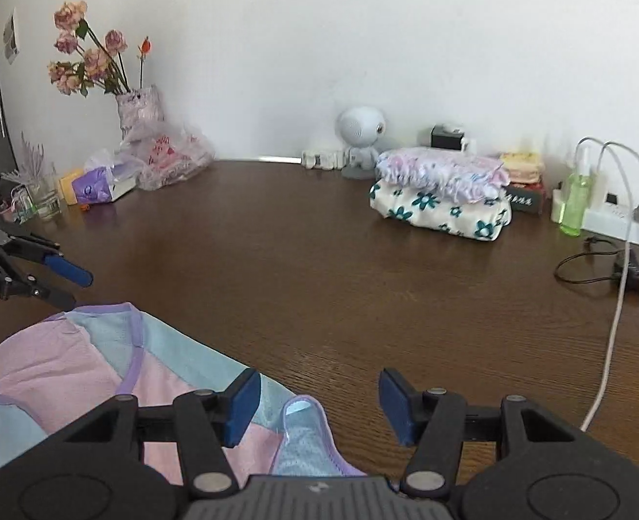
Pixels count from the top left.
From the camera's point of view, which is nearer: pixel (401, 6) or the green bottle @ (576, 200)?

The green bottle @ (576, 200).

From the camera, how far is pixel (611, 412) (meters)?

0.192 meters.

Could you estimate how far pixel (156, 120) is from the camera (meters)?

0.896 meters.

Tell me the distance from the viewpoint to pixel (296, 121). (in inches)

29.6 inches.

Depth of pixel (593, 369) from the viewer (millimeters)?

231 millimeters.

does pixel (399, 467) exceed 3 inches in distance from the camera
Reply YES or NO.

YES.

